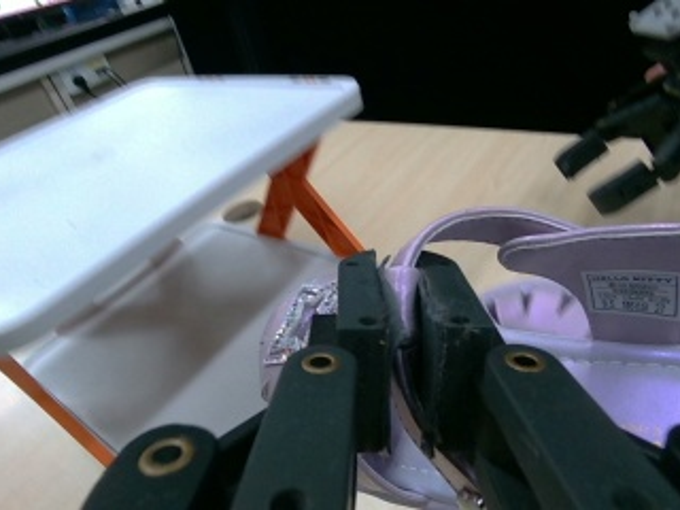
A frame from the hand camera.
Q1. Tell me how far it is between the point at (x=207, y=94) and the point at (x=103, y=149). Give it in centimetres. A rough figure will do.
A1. Roughly 8 centimetres.

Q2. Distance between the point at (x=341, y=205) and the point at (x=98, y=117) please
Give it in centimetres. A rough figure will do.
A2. Roughly 24 centimetres.

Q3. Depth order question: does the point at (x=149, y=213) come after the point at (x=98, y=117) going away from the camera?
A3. No.

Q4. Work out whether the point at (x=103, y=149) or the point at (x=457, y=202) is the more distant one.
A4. The point at (x=457, y=202).

